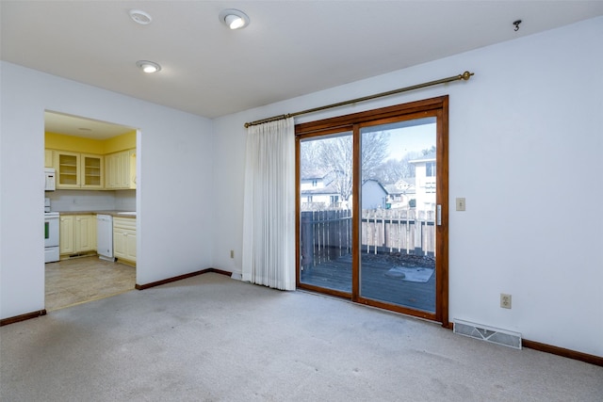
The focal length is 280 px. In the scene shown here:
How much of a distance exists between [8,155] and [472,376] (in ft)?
14.3

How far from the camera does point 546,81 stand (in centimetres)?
220

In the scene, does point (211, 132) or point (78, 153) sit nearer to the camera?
point (211, 132)

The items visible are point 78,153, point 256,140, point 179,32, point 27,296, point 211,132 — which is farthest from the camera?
point 78,153

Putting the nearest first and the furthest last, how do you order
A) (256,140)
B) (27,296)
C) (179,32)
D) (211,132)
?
(179,32)
(27,296)
(256,140)
(211,132)

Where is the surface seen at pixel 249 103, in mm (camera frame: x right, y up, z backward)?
(-729, 1367, -3875)

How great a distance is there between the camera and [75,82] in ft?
10.2

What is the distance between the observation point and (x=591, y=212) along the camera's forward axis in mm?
2059

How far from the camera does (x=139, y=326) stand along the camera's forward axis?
2617 mm

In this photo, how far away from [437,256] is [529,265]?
2.26ft

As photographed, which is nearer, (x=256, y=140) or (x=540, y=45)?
(x=540, y=45)

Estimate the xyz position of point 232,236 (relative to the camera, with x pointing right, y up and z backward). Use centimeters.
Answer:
(-109, -57, -439)

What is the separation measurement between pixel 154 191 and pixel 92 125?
2.25m

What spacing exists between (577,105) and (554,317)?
1637 millimetres

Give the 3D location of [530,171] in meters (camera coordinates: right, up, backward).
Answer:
(1.87, 0.24, -2.26)

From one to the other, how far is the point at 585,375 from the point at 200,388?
2574 millimetres

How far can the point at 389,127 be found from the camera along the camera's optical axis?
9.93 ft

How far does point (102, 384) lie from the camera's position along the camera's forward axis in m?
1.79

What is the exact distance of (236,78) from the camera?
3053 mm

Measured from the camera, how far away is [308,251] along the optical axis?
381cm

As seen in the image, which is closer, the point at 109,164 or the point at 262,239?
the point at 262,239

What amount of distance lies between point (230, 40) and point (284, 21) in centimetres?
53

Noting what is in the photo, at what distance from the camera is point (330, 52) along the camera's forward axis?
251 cm
